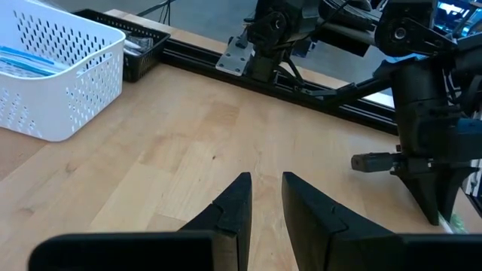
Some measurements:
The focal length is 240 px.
Q: Relative to the claw's center line in the wrist camera, how far up or down is the white basket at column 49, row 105? I need it in millimeters. Format: JSON Use signs: + is up.
A: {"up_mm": 7}
Q: how much left or right till im lined up with the white basket
I need it in millimeters. Format: JSON Positive means right.
A: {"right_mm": -193}
Q: By how much should the gripper move forward to bring its tips level with the white basket? I need it in millimeters. Format: JSON
A: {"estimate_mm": 126}
